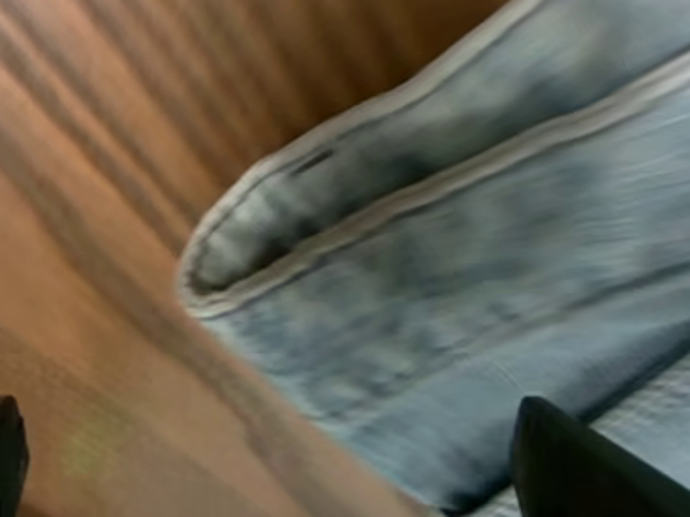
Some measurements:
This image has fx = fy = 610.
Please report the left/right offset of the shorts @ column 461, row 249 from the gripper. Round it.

right by 4cm

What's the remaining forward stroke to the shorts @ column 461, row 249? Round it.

3cm

